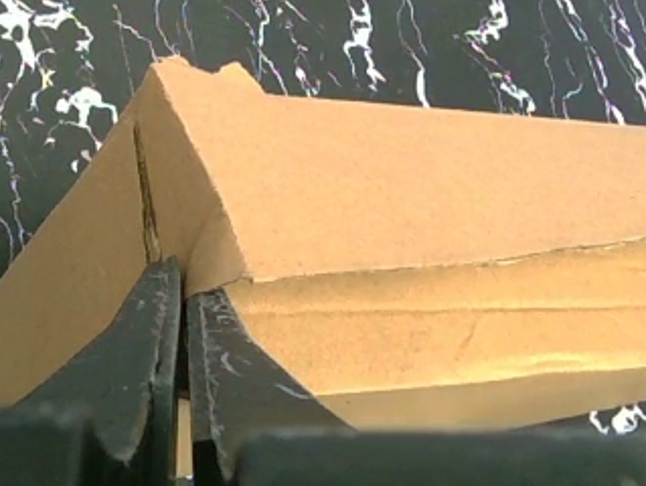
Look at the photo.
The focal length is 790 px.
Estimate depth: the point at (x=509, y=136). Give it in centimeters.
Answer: Looks like 20.6 cm.
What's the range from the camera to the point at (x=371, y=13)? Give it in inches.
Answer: It's 19.8 in away.
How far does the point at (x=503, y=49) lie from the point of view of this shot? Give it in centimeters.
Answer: Roughly 57.1 cm from the viewpoint.
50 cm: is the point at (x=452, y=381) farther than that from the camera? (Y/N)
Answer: N
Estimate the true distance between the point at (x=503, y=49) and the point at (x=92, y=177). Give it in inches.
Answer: ~17.7 in
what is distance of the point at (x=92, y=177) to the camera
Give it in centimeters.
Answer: About 17.6 cm.
